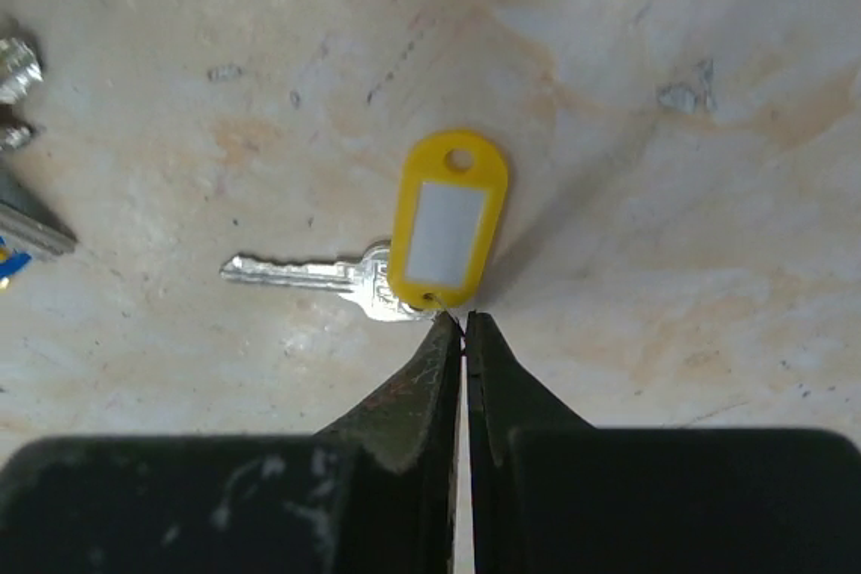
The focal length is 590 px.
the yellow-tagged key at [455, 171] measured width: 22 mm
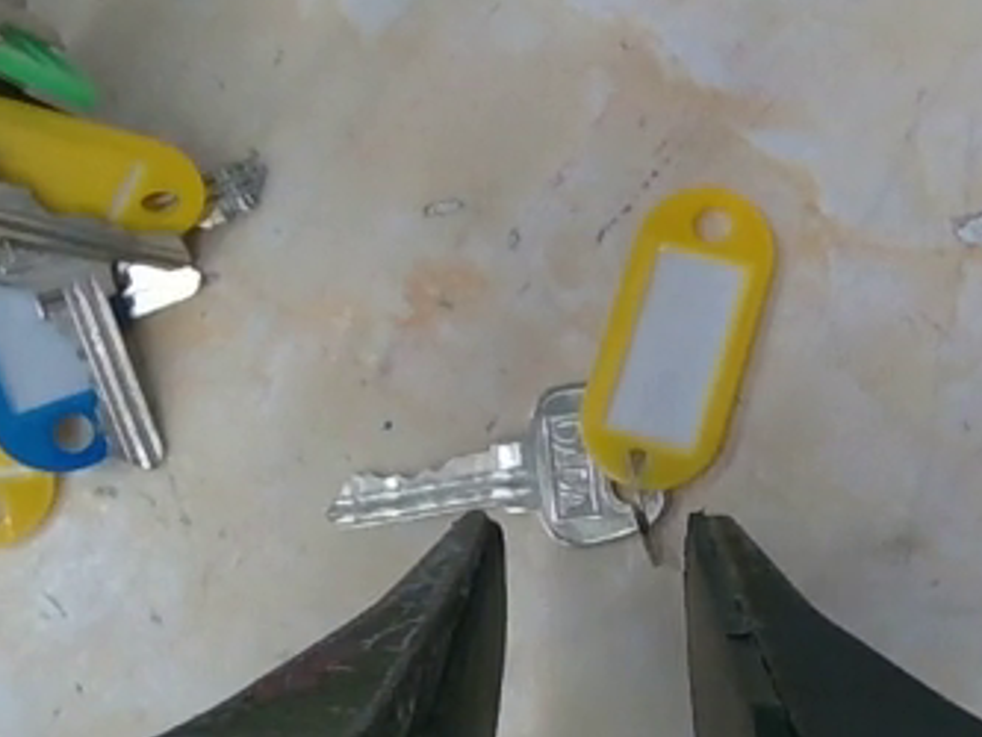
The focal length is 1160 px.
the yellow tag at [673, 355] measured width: 22 mm
